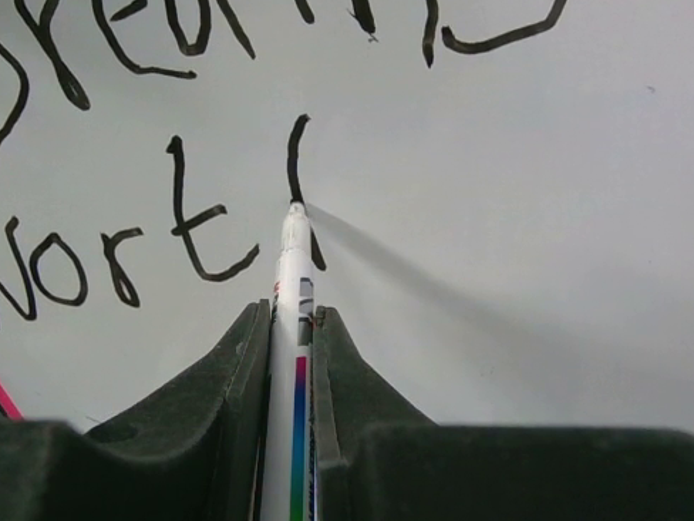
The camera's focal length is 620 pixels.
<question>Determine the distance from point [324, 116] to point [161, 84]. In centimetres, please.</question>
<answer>4.7</answer>
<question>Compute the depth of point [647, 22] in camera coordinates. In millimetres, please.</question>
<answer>150</answer>
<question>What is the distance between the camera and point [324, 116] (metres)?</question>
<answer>0.171</answer>
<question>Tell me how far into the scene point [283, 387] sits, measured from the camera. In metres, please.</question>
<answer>0.120</answer>
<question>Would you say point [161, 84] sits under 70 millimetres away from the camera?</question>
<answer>No.</answer>
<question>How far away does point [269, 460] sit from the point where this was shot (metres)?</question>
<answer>0.106</answer>
